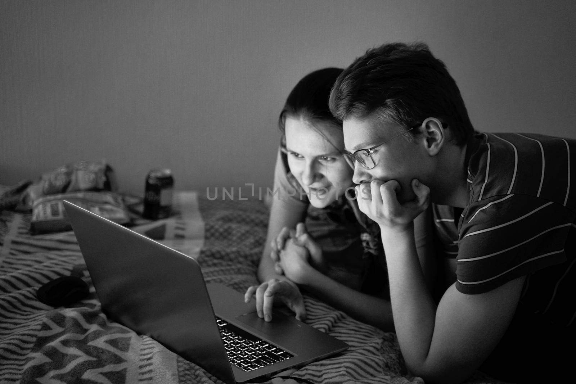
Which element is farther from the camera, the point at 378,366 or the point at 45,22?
the point at 45,22

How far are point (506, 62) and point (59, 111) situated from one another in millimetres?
1710

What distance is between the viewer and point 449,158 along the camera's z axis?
88 centimetres

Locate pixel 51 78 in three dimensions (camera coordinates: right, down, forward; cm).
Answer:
(-90, -43, 190)

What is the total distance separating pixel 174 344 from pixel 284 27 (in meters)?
1.50

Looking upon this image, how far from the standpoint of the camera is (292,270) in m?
1.12

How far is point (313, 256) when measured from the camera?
1159mm

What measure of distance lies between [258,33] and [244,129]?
0.39m

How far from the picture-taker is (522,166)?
2.55ft

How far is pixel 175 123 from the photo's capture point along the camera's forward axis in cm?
207

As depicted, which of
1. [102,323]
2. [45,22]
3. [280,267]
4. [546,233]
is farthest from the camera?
[45,22]

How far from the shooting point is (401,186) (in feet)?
2.84

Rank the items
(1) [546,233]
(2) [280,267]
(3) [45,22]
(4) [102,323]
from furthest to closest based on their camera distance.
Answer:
(3) [45,22], (2) [280,267], (4) [102,323], (1) [546,233]

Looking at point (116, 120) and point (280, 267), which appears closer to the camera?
point (280, 267)

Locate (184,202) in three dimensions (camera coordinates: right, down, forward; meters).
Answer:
(-0.38, 0.04, 1.84)

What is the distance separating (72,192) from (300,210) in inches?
32.2

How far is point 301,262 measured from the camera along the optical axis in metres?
1.12

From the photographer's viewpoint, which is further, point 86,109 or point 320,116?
point 86,109

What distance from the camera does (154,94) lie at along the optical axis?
2.02 m

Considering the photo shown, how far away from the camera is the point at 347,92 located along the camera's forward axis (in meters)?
0.87

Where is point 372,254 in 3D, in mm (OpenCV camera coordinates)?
(201, 149, 1194)

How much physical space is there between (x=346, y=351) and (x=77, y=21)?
1.61m

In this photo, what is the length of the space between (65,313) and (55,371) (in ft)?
0.62
